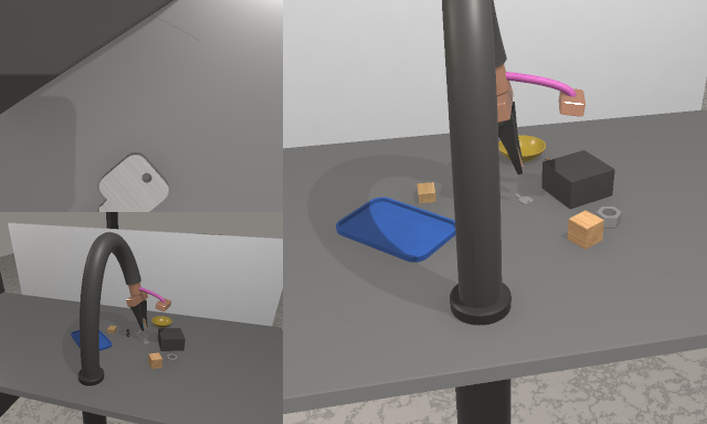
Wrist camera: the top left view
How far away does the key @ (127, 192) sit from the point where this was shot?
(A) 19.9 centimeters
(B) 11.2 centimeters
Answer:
(A)
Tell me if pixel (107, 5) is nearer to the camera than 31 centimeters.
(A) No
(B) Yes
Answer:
(B)
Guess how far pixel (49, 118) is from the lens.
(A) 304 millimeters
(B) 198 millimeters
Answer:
(B)
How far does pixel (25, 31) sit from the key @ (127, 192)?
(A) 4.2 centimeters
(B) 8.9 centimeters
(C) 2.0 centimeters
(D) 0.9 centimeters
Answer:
(B)
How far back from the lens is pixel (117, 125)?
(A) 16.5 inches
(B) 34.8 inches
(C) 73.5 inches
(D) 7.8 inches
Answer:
(D)
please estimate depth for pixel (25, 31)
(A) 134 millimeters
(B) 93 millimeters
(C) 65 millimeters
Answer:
(A)
